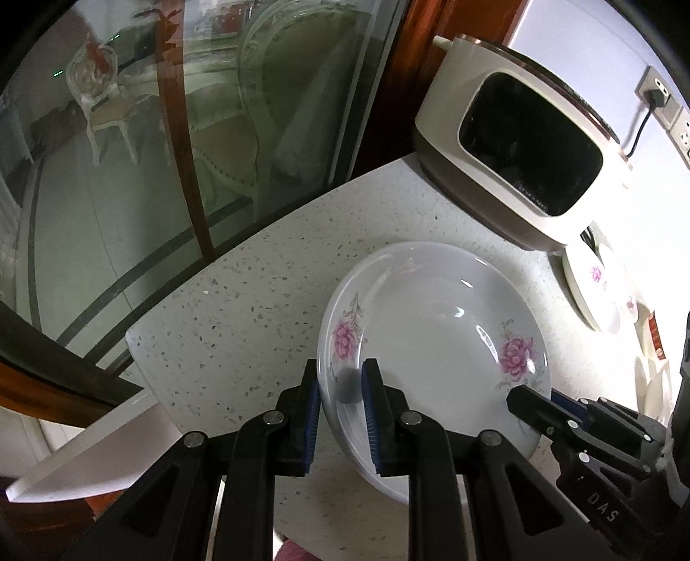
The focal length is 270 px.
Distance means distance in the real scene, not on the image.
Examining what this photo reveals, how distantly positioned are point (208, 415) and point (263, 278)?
0.093 m

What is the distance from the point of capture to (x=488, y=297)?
0.516 ft

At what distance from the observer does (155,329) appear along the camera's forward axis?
0.438 ft

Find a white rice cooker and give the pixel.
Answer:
(522,147)

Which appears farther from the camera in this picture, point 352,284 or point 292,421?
point 352,284

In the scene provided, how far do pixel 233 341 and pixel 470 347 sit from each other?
0.474ft

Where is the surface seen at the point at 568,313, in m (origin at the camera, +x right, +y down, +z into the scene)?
(0.259, 0.020, 0.221)

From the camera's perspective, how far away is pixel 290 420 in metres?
0.073

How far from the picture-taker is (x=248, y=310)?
0.512 feet

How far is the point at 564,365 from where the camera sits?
189mm

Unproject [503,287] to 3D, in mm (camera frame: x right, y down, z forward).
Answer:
(109, -5, 155)

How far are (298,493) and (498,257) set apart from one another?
0.832 feet

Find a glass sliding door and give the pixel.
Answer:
(173, 130)

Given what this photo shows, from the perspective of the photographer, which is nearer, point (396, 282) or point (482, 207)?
point (396, 282)

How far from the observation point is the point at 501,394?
136 mm

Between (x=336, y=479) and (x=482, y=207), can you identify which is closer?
(x=336, y=479)

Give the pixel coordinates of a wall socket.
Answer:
(658, 91)

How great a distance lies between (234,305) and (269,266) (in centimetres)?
3.6

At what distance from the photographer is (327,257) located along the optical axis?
186 millimetres

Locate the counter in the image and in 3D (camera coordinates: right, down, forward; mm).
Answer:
[242, 311], at (-62, 10, 155)

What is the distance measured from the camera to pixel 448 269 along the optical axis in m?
0.157
